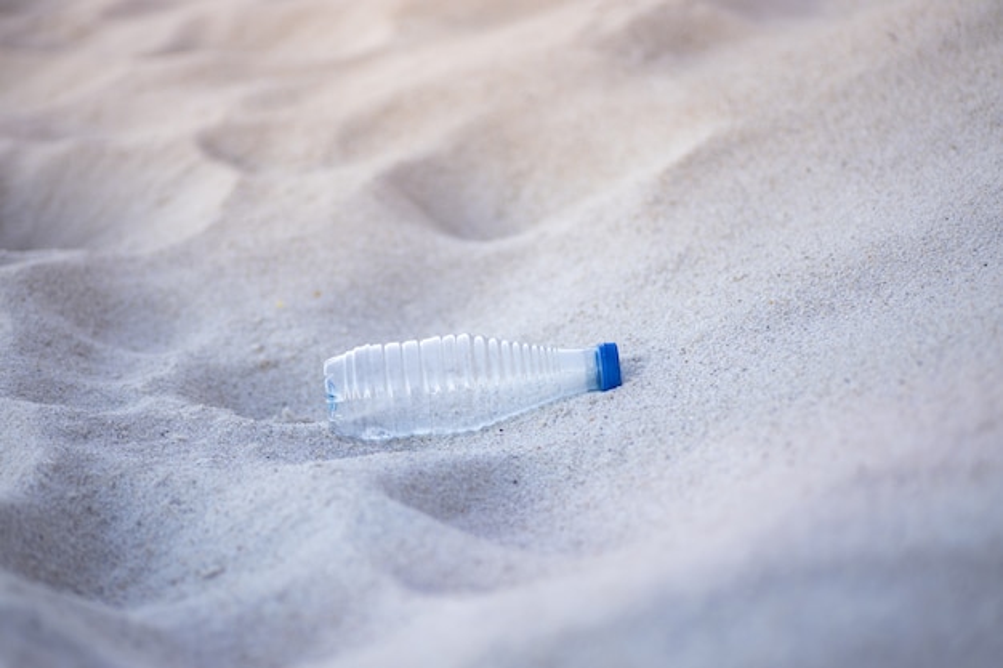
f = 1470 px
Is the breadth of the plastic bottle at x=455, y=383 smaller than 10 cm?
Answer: yes
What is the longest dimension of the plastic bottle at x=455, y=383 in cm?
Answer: ~19.0 cm
